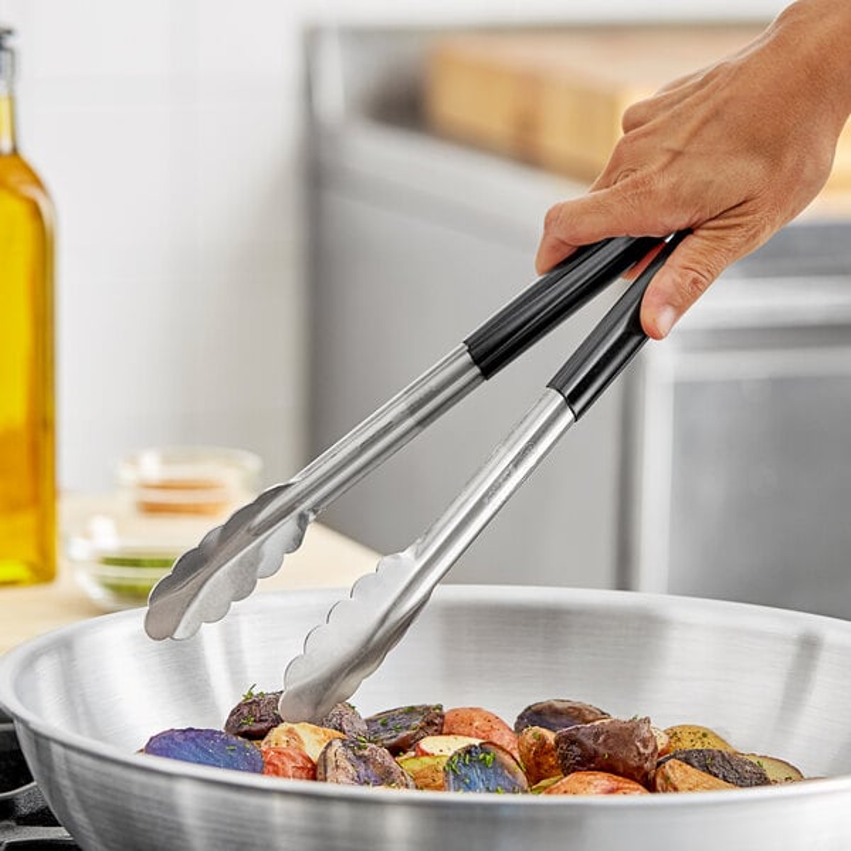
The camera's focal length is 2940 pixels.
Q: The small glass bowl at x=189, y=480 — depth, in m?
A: 2.10 m.
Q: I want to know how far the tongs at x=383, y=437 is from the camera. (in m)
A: The tongs at x=383, y=437 sits about 1.33 m away.
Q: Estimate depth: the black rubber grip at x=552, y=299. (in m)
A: Depth: 1.38 m.
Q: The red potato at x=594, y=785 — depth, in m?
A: Depth: 1.22 m.
